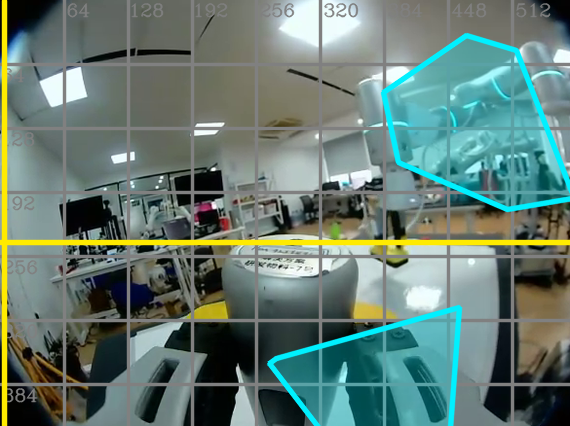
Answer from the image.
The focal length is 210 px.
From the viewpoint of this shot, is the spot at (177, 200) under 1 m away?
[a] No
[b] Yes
a
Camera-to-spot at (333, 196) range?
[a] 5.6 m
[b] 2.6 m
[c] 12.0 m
a
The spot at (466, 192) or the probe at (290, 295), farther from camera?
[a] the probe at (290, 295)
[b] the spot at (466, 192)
b
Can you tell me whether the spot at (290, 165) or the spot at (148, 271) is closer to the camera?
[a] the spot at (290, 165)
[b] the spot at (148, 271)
b
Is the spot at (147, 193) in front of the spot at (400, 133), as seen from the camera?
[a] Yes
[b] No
b
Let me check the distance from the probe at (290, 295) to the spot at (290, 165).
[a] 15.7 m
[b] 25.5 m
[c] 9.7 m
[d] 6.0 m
d
